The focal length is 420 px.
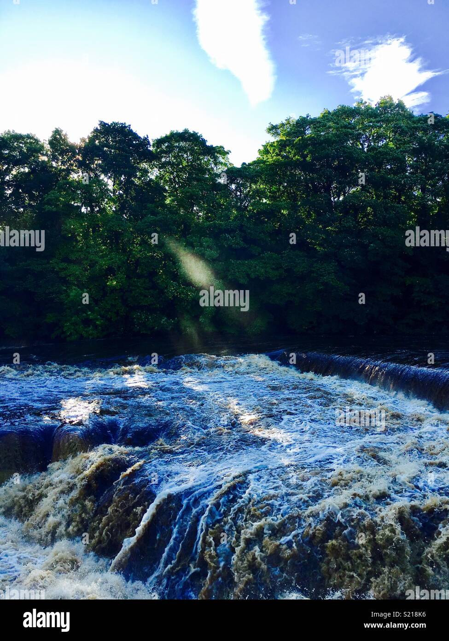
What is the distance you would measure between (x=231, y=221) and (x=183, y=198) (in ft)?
11.5

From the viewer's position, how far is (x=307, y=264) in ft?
81.0

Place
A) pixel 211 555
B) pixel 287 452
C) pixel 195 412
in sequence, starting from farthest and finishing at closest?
pixel 195 412, pixel 287 452, pixel 211 555

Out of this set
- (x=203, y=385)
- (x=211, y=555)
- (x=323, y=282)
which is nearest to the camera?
(x=211, y=555)

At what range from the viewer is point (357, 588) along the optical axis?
17.2 ft

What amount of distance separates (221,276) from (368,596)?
70.4 feet

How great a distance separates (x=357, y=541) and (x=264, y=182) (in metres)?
24.4

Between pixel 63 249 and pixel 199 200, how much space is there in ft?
29.4

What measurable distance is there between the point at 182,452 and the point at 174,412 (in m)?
2.50

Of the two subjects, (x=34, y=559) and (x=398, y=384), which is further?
(x=398, y=384)

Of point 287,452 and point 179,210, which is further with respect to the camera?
point 179,210

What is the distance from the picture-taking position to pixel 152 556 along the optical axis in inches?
250

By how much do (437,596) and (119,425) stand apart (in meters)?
7.30

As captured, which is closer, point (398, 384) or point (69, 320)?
point (398, 384)

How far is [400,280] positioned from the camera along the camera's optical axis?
24562 mm

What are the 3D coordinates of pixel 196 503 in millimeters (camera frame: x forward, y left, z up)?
(6730, 442, -2922)

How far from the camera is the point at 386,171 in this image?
2397 cm

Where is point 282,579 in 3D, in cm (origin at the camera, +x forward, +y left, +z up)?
(546, -76, -336)

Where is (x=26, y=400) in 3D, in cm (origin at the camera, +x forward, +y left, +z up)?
(1223, 575, -234)

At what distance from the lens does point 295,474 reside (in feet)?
24.1

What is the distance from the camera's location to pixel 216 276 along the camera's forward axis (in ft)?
83.5

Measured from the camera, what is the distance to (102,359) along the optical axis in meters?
18.8

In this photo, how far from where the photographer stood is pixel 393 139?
24.8 meters
